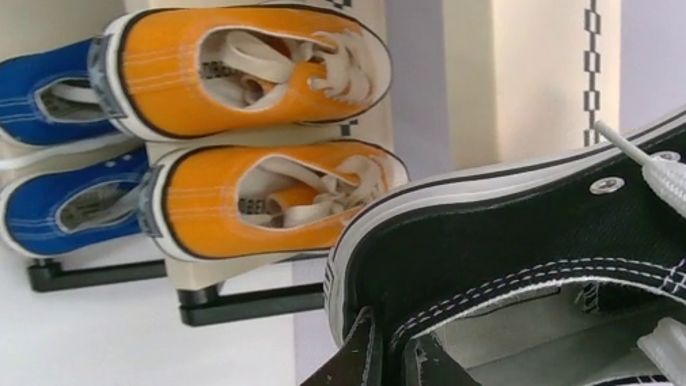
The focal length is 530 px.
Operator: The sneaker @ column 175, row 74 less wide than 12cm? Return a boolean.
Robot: true
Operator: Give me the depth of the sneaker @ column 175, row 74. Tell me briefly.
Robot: 23.6cm, roughly.
